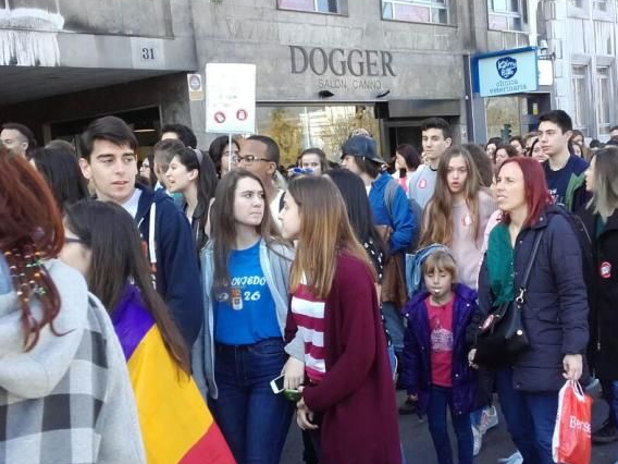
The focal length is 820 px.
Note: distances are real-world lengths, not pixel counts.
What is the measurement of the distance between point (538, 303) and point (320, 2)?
1270cm

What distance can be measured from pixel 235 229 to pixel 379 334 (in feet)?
2.73

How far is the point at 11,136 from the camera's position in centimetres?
619

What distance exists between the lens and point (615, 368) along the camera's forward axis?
433cm

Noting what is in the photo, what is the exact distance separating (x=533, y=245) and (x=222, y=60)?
1046 centimetres

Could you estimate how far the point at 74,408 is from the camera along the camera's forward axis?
5.20 feet

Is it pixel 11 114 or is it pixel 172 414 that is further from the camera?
pixel 11 114

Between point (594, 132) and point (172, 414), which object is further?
point (594, 132)

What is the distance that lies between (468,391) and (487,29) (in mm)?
15722

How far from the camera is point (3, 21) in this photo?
11325 millimetres

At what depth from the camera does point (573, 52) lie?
69.9 ft

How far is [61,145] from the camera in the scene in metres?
4.62

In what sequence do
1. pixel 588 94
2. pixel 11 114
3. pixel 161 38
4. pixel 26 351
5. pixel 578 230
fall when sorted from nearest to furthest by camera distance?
pixel 26 351, pixel 578 230, pixel 161 38, pixel 11 114, pixel 588 94

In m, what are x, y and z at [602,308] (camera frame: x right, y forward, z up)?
(1.61, 4.40, -0.42)

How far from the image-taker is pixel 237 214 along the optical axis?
3.57m

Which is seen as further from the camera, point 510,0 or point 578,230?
point 510,0

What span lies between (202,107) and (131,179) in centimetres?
956

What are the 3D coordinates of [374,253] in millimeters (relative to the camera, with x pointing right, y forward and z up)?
(452, 5590, -146)

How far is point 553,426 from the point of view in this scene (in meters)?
3.78

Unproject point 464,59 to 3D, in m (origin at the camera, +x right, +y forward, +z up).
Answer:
(3.47, 18.20, 3.86)

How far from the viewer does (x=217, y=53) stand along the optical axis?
1348cm

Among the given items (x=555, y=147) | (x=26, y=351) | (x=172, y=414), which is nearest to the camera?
(x=26, y=351)

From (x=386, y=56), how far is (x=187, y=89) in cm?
479
